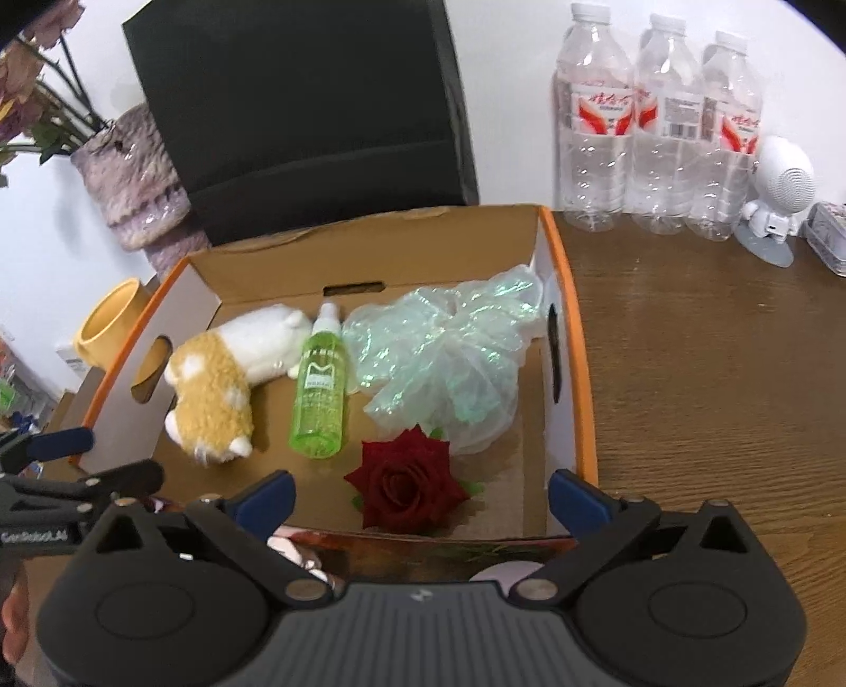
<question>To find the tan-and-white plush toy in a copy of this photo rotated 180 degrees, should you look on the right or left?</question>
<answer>right</answer>
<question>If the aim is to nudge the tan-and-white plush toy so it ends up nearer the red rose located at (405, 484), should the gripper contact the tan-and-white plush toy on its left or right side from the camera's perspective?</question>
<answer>left</answer>
